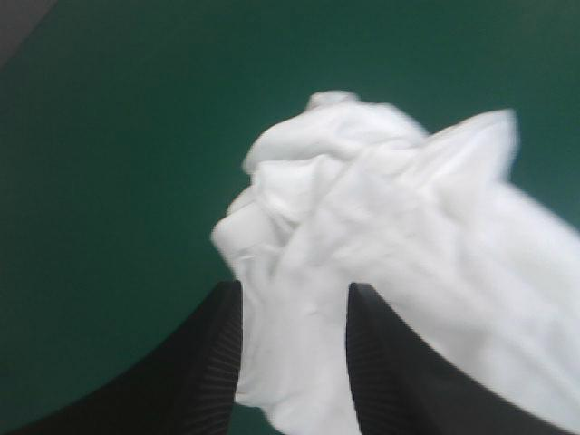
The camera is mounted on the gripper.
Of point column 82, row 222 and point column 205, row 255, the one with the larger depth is point column 82, row 222.
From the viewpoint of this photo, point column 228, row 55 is 32.4 cm away.
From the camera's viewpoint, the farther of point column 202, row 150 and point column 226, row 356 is point column 202, row 150.
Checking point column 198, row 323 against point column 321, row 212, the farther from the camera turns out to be point column 321, row 212.
